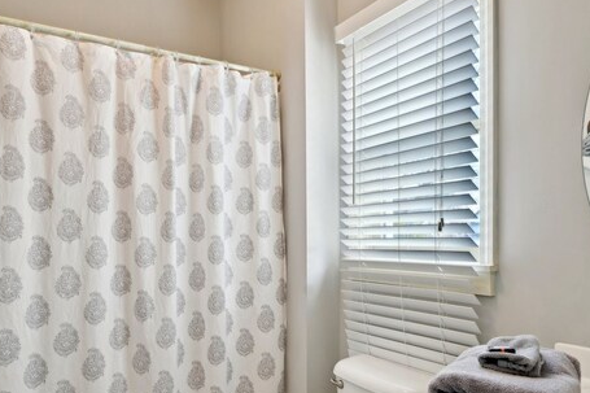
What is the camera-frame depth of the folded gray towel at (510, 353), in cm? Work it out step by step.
Edge pixels: (478, 355), (543, 363)
Physical size parallel to the image plane ≈ 12.7 cm
Apparent size = √((543 − 478)² + (363 − 355)²) = 65 px
Focal length ≈ 440 px
Depth = focal length × physical size ÷ apparent size = 440 × 12.7 ÷ 65 = 86.0 cm
